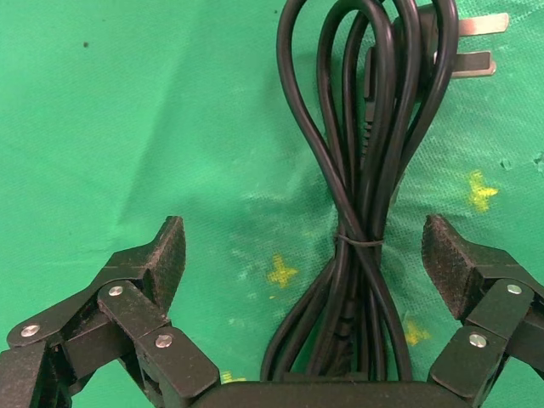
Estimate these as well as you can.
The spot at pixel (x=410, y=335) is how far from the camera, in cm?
15.7 centimetres.
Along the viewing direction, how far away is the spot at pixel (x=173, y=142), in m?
0.172 metres.
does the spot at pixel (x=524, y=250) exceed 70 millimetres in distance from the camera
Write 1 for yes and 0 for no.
1
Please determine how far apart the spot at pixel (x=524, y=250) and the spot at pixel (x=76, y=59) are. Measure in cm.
21.9 centimetres.
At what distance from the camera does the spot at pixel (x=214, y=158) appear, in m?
0.169 metres.
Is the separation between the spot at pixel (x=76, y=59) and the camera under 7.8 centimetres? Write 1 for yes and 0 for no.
0
